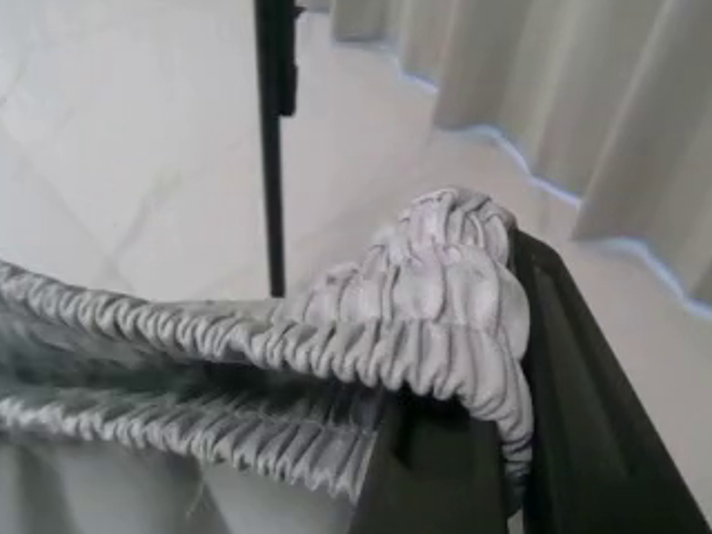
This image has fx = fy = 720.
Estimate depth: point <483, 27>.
About 1.41 m

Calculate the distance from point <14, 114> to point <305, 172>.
About 0.60 m

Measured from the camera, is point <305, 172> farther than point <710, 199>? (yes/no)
Yes

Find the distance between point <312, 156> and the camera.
About 1.50 m

